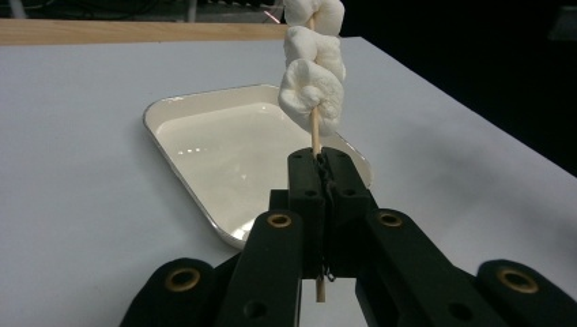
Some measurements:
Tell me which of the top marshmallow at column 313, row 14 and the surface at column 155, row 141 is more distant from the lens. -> It would be the surface at column 155, row 141.
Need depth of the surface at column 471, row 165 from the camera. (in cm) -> Close to 35.3 centimetres.
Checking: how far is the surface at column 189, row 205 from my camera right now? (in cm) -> 20.0 centimetres or so.
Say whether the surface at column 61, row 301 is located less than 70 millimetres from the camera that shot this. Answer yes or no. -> no
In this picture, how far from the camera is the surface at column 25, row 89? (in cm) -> It's roughly 23.0 centimetres from the lens.
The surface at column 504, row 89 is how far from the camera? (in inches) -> Maybe 27.1 inches.
